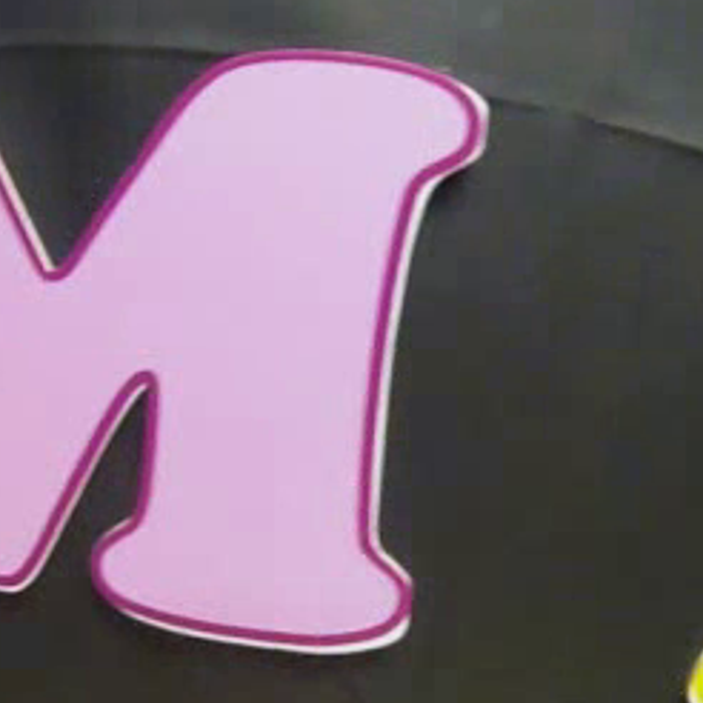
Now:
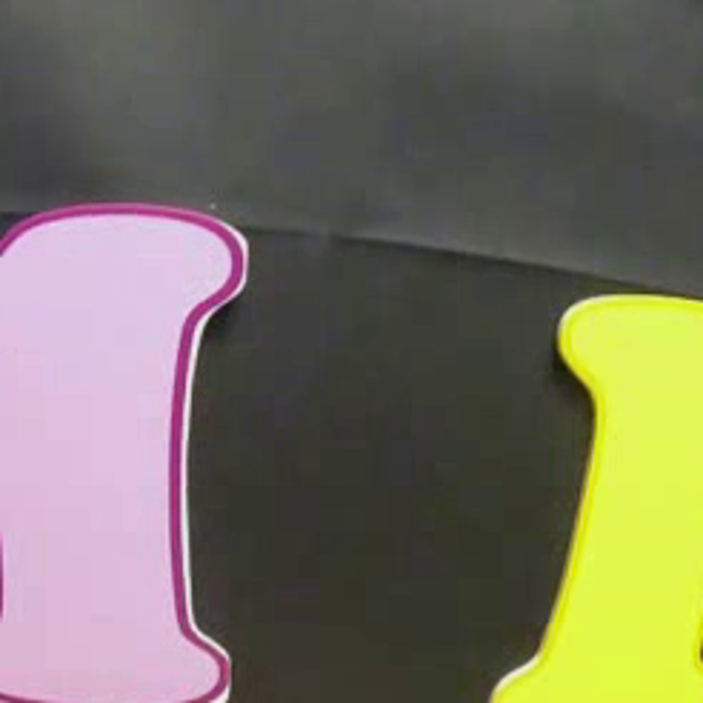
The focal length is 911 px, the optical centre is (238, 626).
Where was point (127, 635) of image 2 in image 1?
[294, 546]
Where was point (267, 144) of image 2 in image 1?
[507, 14]
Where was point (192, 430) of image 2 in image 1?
[403, 311]
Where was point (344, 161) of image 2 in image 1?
[592, 40]
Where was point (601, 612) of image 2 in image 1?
out of view
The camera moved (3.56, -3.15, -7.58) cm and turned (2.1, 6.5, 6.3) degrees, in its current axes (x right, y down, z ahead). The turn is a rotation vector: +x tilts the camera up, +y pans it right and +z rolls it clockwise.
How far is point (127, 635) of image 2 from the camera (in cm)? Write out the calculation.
In image 1: (294, 546)
Lens distortion: too large to triangulate
Depth ≈ 49.5 cm
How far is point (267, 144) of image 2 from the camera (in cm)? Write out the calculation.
In image 1: (507, 14)
Lens distortion: too large to triangulate
Depth ≈ 39.5 cm
